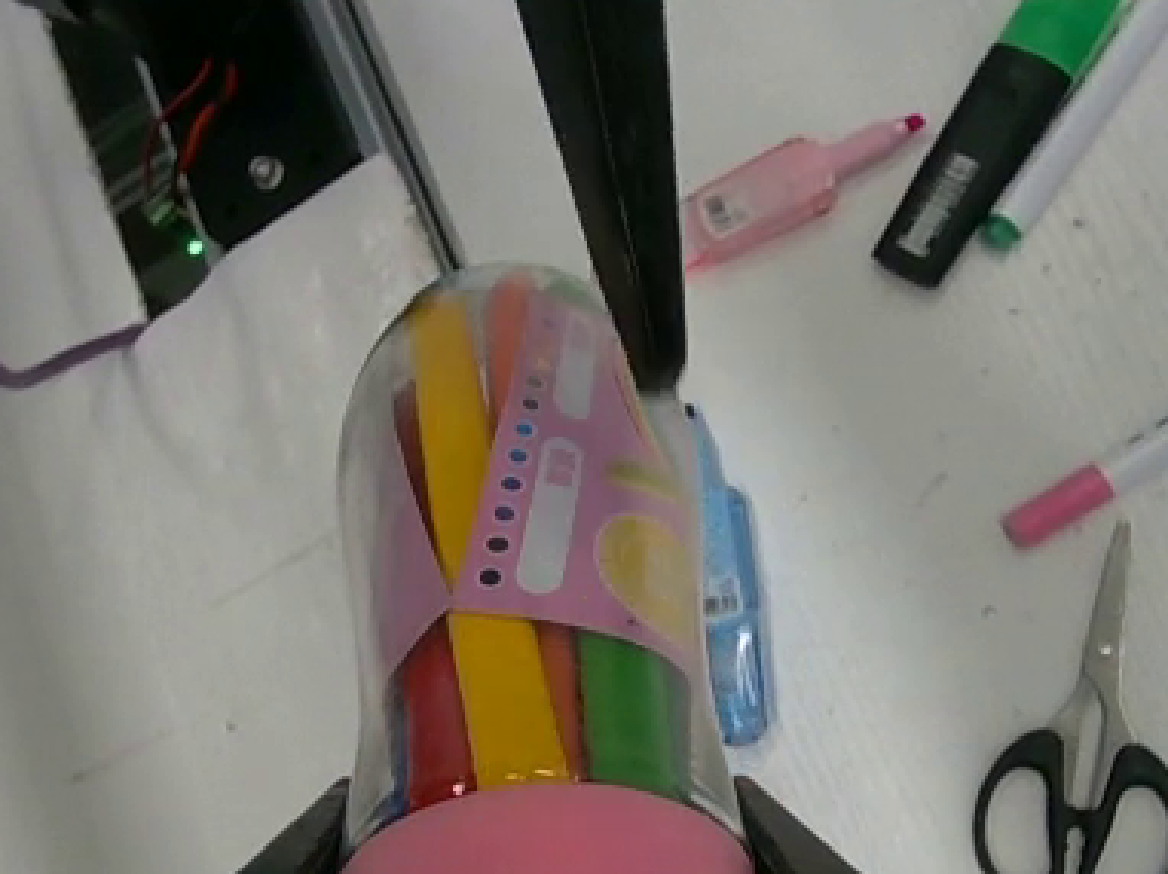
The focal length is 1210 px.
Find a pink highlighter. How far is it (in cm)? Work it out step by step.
Position in the image: (778, 190)
Endpoints: (780, 143), (816, 215)
Apparent size = √((816 − 780)² + (215 − 143)²) = 80 px
Actual size ≈ 2.7 cm
Distance from the camera = focal length × actual size ÷ apparent size = 1210 × 2.7 ÷ 80 = 40.8 cm
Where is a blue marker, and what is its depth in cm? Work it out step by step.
Position in the image: (732, 588)
Endpoints: (723, 469), (743, 744)
Apparent size = √((743 − 723)² + (744 − 469)²) = 276 px
Actual size ≈ 9.1 cm
Distance from the camera = focal length × actual size ÷ apparent size = 1210 × 9.1 ÷ 276 = 39.9 cm
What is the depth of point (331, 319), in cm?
45.7
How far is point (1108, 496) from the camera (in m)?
0.36
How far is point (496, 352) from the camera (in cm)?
15.2
